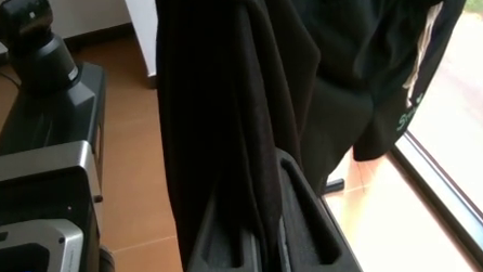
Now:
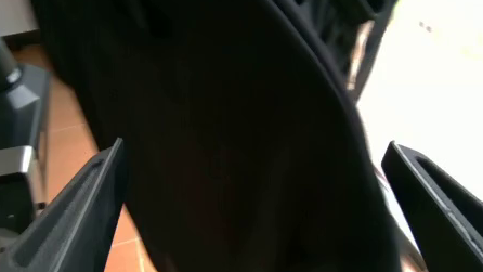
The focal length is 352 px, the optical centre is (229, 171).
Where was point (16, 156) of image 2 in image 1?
[75, 150]
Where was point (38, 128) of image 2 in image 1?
[94, 123]
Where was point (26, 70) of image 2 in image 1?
[83, 68]
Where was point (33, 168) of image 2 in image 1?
[90, 162]
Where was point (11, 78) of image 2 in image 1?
[71, 76]
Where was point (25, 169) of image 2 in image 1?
[83, 163]
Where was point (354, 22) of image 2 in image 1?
[422, 5]
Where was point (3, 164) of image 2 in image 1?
[63, 157]
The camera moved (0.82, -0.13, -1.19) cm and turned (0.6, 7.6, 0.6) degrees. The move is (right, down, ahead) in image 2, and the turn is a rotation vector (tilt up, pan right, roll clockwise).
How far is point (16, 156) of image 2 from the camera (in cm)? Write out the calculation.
Same point in image 1: (75, 150)
Lens distortion: small
With the camera's turn undone = (75, 150) rotated by (-0.6, -7.6, -0.6) degrees = (15, 154)
Shift in y = 154 - 156 = -2 px, too small to triangulate
Depth: about 44.9 cm
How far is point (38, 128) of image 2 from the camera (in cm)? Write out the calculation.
Same point in image 1: (94, 123)
Lens distortion: small
With the camera's turn undone = (94, 123) rotated by (-0.6, -7.6, -0.6) degrees = (37, 126)
Shift in y = 126 - 128 = -2 px, too small to triangulate
Depth: about 49.9 cm
